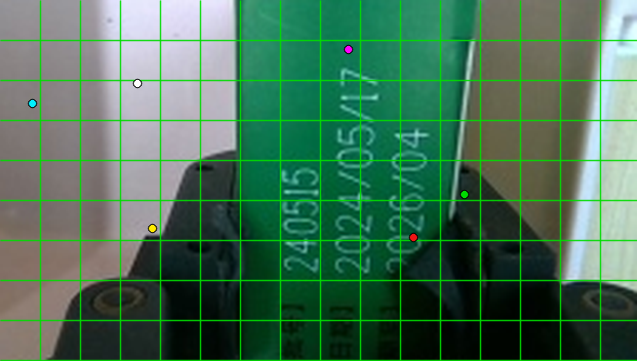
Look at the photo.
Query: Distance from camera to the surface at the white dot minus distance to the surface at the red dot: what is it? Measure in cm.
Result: 12.1 cm.
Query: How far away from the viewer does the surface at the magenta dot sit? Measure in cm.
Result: 8.2 cm.
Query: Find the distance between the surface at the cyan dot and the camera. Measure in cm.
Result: 20.7 cm.
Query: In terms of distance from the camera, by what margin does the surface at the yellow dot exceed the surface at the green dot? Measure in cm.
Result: 12.8 cm.
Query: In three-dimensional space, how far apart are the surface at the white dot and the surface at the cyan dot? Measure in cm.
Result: 3.7 cm.
